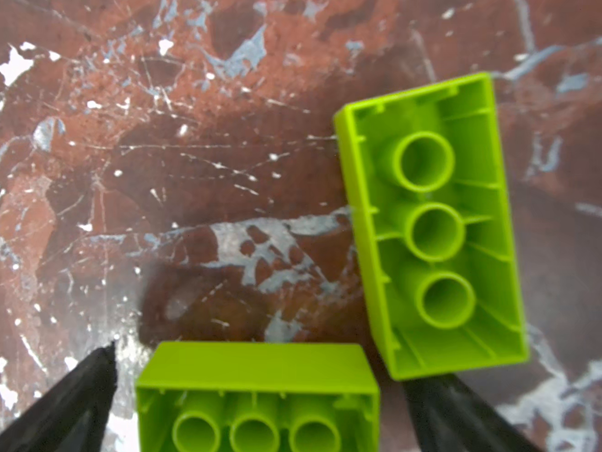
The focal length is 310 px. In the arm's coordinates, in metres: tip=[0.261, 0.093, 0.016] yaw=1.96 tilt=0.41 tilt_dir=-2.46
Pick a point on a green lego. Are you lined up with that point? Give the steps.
Green lego: pixel (258, 399)
Spot straight below the gripper: (251, 363)
Error right in the image ≈ 0.003 m
Error up in the image ≈ -0.005 m
Image right, in the arm's axes = (cos(yaw), sin(yaw)) = (cos(1.96), sin(1.96)) = (-0.379, 0.925)
Image up, in the arm's axes = (-sin(yaw), cos(yaw)) = (-0.925, -0.379)
Move = error right × image right + error up × image up = 0.003 × (-0.379, 0.925) + (-0.005) × (-0.925, -0.379) = (0.003, 0.005) m
Target = tip + move = (0.261, 0.093) + (0.003, 0.005) = (0.264, 0.098) m
Length of the move = √(0.003² + 0.005²) = 0.006 m
Lined up (within 0.02 m)? 0.006 < 0.02, so yes
